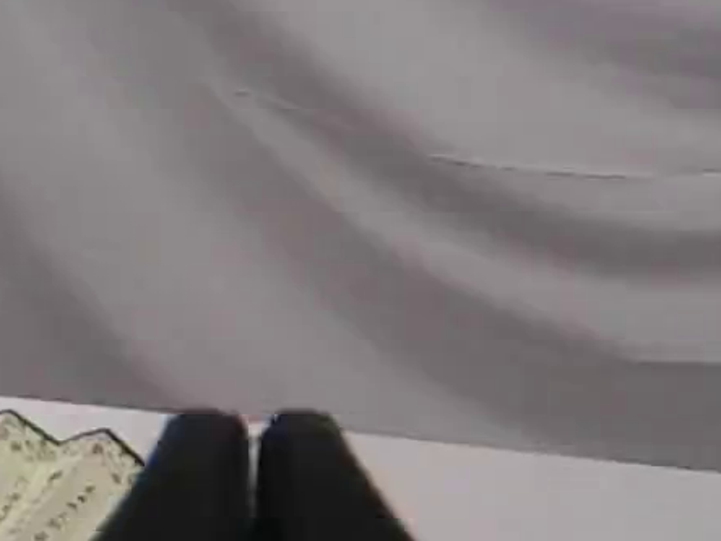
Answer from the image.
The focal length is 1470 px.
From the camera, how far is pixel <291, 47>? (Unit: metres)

1.49

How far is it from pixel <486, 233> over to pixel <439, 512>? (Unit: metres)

0.85

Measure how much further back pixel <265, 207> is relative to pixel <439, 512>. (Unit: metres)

0.79

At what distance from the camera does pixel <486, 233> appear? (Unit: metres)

1.62

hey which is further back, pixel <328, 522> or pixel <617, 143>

pixel <617, 143>

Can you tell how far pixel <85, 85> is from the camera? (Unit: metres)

1.49

